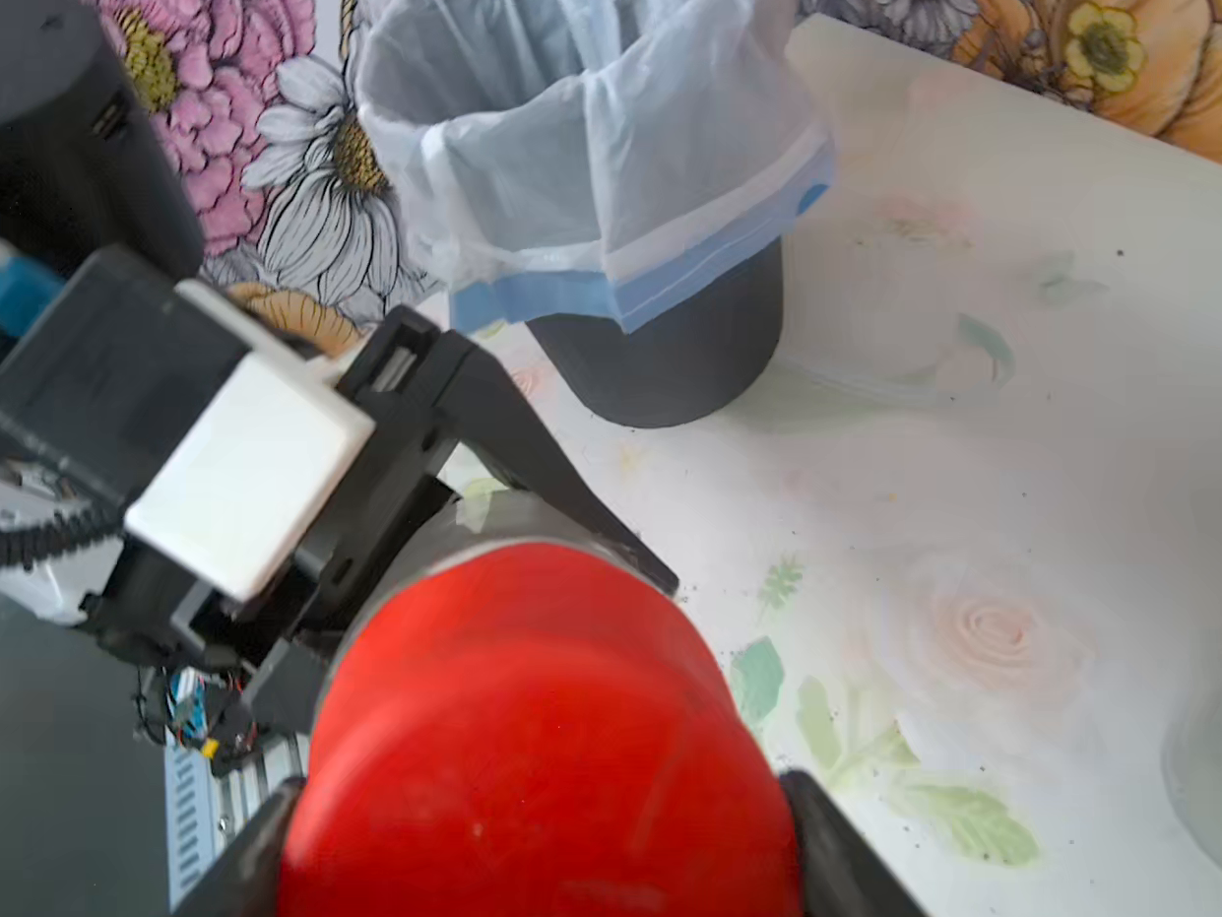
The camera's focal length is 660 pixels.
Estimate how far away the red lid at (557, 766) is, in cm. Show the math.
Physical size ≈ 5.2 cm
Endpoints: (311, 766), (769, 766)
Size in pixels = 769 - 311 = 458 px
Distance from the camera = focal length × physical size / size in pixels = 660 × 5.2 / 458 = 7.5 cm
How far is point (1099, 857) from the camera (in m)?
0.299
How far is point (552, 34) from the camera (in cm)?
45.8
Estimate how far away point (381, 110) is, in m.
0.343
